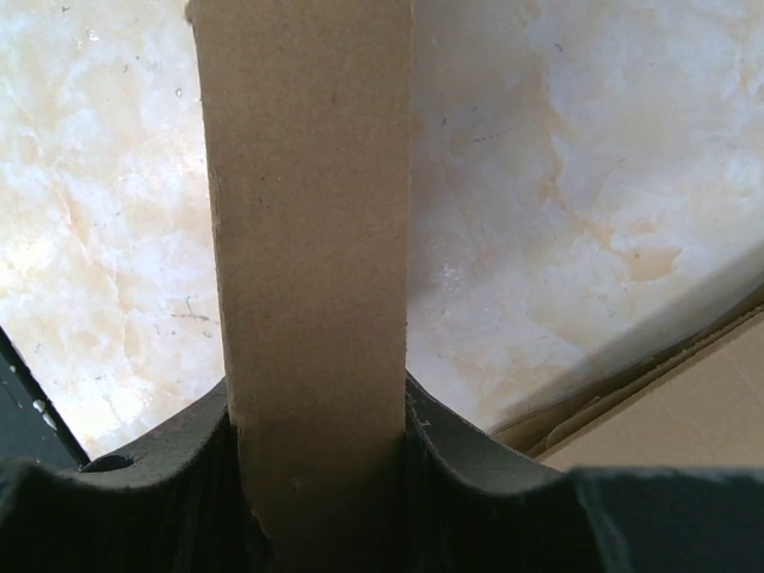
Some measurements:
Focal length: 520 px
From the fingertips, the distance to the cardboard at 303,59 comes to 9.4 centimetres.
